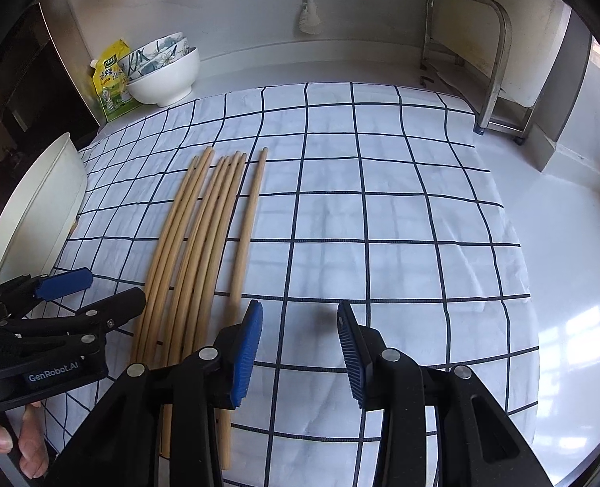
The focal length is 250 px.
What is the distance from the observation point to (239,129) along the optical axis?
0.234m

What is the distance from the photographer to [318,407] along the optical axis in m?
0.106

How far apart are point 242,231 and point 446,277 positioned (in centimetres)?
13.7

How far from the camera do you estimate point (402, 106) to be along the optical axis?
19.8cm

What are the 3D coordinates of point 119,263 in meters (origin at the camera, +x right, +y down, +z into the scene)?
(-0.155, 0.016, 0.167)

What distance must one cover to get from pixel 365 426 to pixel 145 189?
0.270 m

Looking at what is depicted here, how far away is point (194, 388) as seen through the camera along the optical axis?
59mm

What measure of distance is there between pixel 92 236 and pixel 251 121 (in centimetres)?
21.2

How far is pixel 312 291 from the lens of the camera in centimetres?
14.0

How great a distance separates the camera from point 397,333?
0.393 feet

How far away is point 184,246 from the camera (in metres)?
0.168

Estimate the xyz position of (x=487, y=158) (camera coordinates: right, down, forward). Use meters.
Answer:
(0.190, -0.089, 0.183)

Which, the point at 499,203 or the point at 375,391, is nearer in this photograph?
the point at 375,391

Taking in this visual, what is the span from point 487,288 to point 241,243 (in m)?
0.166

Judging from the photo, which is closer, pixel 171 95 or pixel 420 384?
pixel 420 384

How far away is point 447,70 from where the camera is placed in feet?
0.854

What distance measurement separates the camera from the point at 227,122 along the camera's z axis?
0.795ft

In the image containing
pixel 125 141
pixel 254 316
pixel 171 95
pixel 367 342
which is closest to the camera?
pixel 367 342

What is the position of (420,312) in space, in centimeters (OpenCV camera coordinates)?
(6.8, 3.9, 12.3)

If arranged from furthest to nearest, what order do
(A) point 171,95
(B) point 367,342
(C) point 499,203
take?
(A) point 171,95, (C) point 499,203, (B) point 367,342

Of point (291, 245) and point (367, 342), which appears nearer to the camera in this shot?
point (367, 342)

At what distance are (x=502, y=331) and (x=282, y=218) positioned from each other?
0.168m

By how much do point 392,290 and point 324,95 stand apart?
20.0 centimetres
